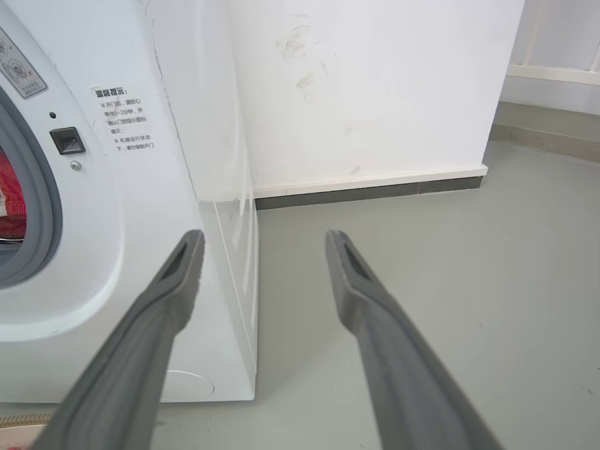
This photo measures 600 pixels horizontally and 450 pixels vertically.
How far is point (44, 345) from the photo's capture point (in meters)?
0.365

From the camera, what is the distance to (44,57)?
19.2 centimetres

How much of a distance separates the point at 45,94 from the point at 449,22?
82.9 centimetres

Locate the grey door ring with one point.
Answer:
(43, 187)

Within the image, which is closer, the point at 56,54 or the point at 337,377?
the point at 56,54

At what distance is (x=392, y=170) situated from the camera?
94.1 cm

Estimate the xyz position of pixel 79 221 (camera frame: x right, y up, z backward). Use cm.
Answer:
(-22.3, 0.3, -28.0)

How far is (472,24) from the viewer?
0.731 meters

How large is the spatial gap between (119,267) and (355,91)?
715 millimetres

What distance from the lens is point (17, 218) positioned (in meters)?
0.335

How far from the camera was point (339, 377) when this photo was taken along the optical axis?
55.3 cm

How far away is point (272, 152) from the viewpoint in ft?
2.893

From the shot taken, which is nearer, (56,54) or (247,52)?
(56,54)

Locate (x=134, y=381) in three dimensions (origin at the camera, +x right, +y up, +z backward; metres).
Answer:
(-0.033, -0.031, -0.057)

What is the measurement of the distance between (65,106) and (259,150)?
0.676m

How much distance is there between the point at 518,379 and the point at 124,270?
63.3cm

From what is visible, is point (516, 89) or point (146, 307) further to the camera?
point (516, 89)

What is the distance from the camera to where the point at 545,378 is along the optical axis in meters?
0.541
